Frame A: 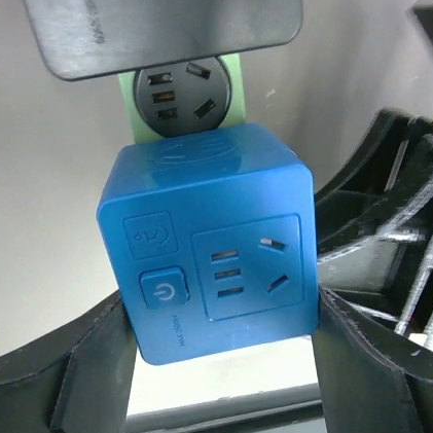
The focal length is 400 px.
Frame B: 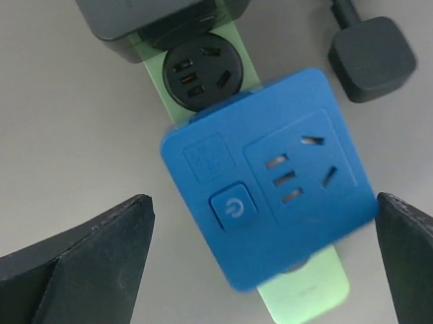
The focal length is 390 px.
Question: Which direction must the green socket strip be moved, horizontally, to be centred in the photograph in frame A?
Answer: right

